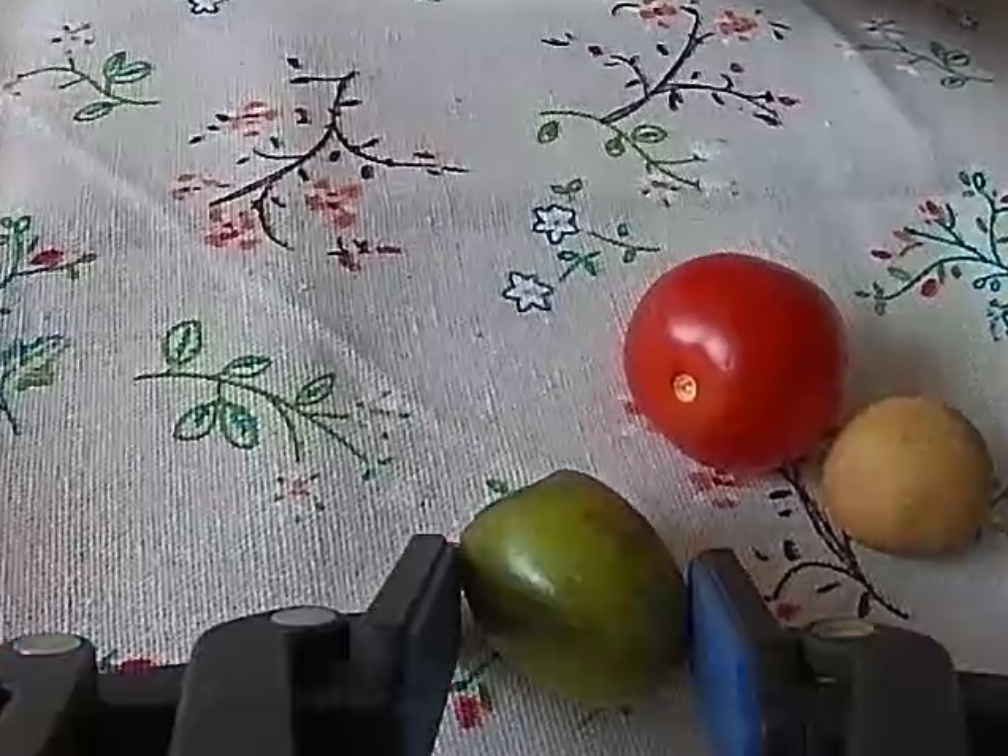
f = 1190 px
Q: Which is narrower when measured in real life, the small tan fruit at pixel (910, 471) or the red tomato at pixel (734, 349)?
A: the small tan fruit
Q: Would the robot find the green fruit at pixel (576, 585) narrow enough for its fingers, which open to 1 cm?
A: no
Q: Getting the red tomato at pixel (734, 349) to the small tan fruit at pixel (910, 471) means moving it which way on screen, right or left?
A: right
